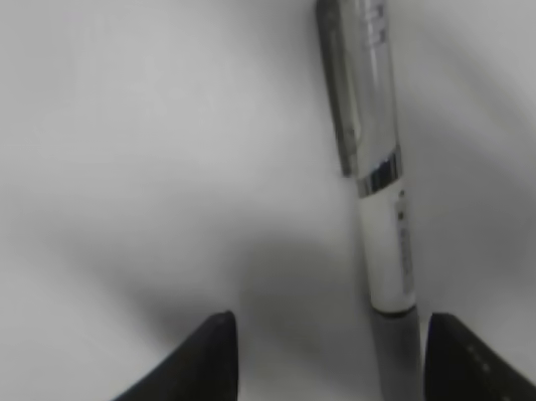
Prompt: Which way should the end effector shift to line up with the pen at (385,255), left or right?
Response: Right

